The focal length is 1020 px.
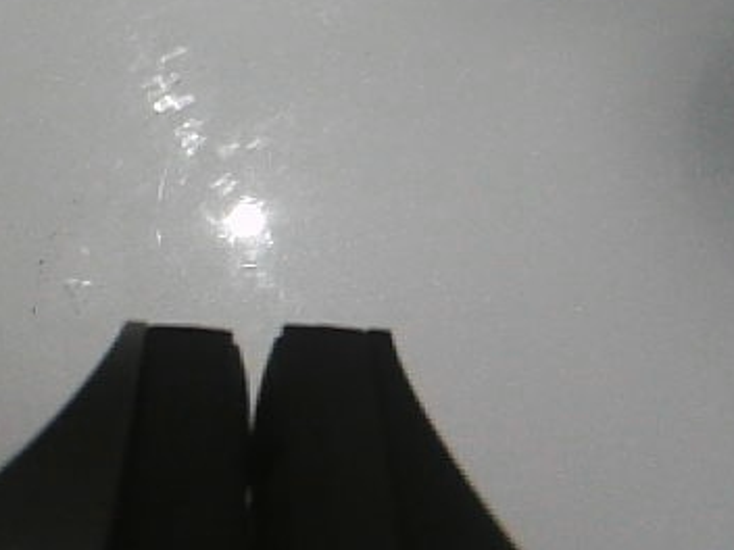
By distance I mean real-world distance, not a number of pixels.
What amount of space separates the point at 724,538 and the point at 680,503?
0.051 ft

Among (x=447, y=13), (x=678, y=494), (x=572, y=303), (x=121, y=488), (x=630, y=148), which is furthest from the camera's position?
(x=447, y=13)

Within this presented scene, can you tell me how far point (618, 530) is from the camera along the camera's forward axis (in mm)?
346

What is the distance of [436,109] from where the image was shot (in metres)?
0.420

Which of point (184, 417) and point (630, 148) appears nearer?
point (184, 417)

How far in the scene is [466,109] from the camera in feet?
1.375

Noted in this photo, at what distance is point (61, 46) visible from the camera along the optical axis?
44.4 centimetres

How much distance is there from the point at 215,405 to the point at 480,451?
0.869 feet

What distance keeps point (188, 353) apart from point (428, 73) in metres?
0.332

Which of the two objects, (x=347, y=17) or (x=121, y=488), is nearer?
(x=121, y=488)

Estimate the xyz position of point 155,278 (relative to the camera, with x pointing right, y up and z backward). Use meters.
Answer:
(-0.082, -0.002, -0.391)

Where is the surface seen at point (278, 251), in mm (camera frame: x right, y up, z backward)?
(-34, 9, -394)

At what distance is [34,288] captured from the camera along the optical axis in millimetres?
391

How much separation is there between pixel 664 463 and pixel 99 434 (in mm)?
293

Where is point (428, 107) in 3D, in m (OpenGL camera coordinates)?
(0.025, 0.069, -0.420)

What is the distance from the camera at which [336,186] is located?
1.331 ft

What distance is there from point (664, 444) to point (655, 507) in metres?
0.021

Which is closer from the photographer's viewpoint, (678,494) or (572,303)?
(678,494)

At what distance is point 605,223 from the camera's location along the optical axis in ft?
1.293

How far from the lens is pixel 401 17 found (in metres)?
0.442

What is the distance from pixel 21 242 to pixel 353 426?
1.084 ft

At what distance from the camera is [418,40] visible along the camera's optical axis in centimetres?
43.6

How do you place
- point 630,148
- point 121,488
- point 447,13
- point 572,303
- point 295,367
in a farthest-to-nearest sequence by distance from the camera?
point 447,13 → point 630,148 → point 572,303 → point 295,367 → point 121,488
